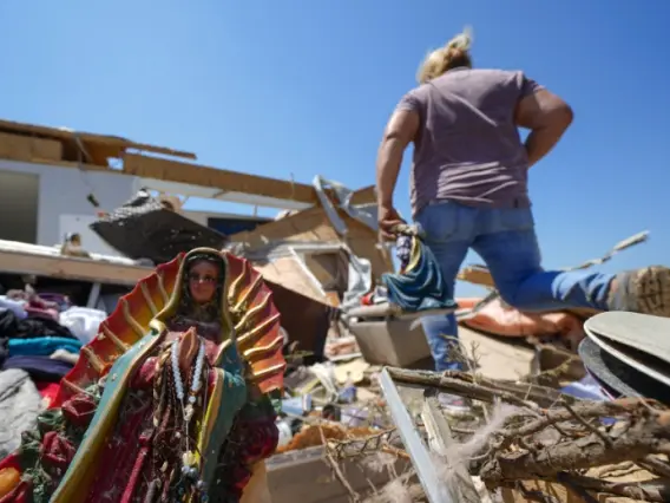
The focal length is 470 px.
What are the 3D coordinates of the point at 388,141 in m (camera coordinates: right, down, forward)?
(0.25, -0.52, 2.20)

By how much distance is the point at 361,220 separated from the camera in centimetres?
758

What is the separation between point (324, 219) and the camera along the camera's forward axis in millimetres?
7251

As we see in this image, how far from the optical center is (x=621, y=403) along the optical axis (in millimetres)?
590

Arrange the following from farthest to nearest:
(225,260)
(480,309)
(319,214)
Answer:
(319,214) → (480,309) → (225,260)

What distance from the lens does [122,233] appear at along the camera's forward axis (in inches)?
178

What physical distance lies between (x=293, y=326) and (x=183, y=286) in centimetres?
313

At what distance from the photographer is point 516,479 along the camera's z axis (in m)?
0.78

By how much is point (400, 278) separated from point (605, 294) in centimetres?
76

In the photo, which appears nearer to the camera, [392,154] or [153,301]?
[153,301]

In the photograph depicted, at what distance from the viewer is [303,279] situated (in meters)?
5.17

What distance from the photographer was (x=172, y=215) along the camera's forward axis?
445 cm

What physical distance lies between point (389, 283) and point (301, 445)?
0.85 metres

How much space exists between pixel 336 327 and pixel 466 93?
4.06 m

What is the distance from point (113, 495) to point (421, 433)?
0.90 m

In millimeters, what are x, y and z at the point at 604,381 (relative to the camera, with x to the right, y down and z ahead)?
(434, 210, 749)

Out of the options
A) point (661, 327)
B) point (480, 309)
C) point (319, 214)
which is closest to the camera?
point (661, 327)

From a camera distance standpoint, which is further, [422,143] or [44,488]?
[422,143]

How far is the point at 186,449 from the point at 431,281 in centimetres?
116

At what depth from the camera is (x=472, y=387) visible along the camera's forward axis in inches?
34.1

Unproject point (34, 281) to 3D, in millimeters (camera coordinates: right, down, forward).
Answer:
(-2383, 238, 3716)

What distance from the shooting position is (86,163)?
7341 mm

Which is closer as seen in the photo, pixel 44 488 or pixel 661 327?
pixel 661 327
